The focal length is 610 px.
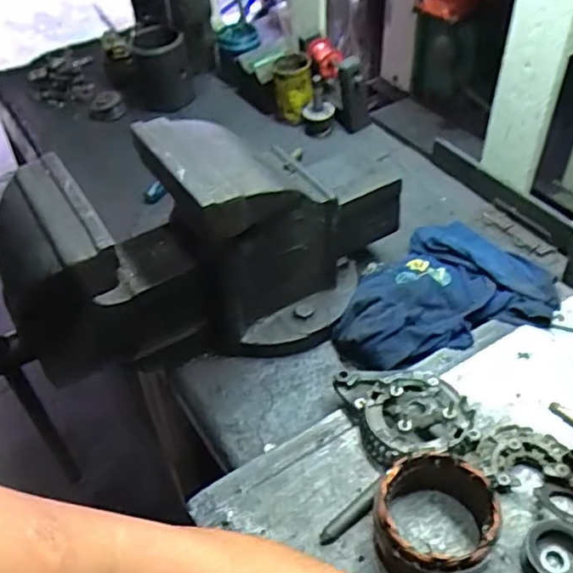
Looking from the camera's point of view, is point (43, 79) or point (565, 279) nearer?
point (565, 279)

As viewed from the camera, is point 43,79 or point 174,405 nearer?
point 174,405

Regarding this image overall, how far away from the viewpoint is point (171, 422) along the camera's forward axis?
1126 millimetres

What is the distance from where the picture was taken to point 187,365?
805 mm

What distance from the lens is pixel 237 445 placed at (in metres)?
0.73

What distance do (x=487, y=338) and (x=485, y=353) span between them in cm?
2.5

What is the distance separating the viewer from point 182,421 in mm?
1132

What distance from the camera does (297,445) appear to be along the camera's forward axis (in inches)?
27.68

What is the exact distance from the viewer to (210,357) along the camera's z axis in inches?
32.29

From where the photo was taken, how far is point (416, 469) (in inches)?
24.30

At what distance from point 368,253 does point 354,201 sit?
0.13 metres

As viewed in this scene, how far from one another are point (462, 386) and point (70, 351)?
477 millimetres

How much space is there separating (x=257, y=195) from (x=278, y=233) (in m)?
0.10

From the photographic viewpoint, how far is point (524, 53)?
0.98 m

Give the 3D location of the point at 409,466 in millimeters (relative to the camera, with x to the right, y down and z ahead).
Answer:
(124, 181, 614)

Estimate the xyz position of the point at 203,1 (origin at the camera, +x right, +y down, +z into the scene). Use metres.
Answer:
(-0.161, -0.553, 1.206)

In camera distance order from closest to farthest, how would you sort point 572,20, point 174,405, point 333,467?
1. point 333,467
2. point 572,20
3. point 174,405

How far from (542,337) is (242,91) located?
0.82m

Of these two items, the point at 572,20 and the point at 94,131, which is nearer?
the point at 572,20

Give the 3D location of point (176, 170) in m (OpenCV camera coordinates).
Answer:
(-0.121, -0.127, 0.676)

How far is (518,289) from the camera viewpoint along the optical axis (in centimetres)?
84.8

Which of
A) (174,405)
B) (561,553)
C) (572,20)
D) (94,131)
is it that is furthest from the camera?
(94,131)

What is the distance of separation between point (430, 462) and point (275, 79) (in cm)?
83.5
